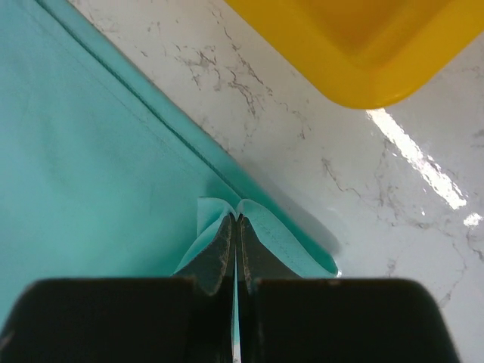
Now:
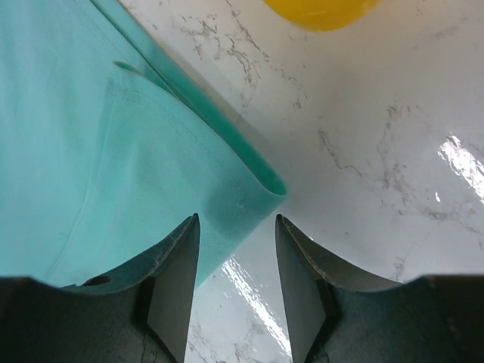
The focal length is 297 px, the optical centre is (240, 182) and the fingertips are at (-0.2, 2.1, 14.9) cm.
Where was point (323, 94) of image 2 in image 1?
[326, 127]
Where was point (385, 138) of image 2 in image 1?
[380, 166]
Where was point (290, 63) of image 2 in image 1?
[294, 98]
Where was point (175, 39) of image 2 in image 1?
[168, 68]
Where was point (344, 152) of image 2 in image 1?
[345, 177]
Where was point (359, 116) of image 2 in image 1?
[359, 147]
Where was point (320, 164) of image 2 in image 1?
[323, 187]
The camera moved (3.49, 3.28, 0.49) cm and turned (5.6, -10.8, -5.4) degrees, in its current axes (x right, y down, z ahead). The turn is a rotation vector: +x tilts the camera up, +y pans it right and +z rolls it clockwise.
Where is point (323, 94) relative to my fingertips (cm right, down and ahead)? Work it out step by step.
In image 1: (326, 127)
Lens distortion: small
Without the rotation = (326, 127) rotated by (-5.6, 10.8, 5.4) degrees = (393, 165)
Disparity in y = 165 - 94 = 71 px
Pixels from centre = 165 - 182 = -17 px
Depth = (focal length · move down - pixels from centre · move ahead) / disparity = (297 · 3.28 - (-17) · 0.49) / 71 = (974.16 - (-8.33)) / 71 = 982.49 / 71 = 13.8 cm
Right of the camera = (x - centre x) · depth / focal length = (323 - 240) · 13.8 / 297 = 3.9 cm
Down from the camera = (y - centre y) · depth / focal length = (94 - 182) · 13.8 / 297 = -4.1 cm
Offset = (right, down, depth) - fingertips = (3.9, -4.1, 13.8) - (-0.2, 2.1, 14.9) = (4.1, -6.2, -1.1) cm
If I closed now, would that point be between the fingertips? no
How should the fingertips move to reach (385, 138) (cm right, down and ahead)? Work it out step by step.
In image 1: (380, 166)
Lens distortion: small
Without the rotation = (380, 166) rotated by (-5.6, 10.8, 5.4) degrees = (456, 213)
Disparity in y = 213 - 138 = 75 px
Pixels from centre = 213 - 182 = 31 px
Depth = (focal length · move down - pixels from centre · move ahead) / disparity = (297 · 3.28 - 31 · 0.49) / 75 = (974.16 - 15.19) / 75 = 958.97 / 75 = 12.8 cm
Right of the camera = (x - centre x) · depth / focal length = (385 - 240) · 12.8 / 297 = 6.2 cm
Down from the camera = (y - centre y) · depth / focal length = (138 - 182) · 12.8 / 297 = -1.9 cm
Offset = (right, down, depth) - fingertips = (6.2, -1.9, 12.8) - (-0.2, 2.1, 14.9) = (6.4, -4.0, -2.1) cm
If I closed now, would that point be between the fingertips? no
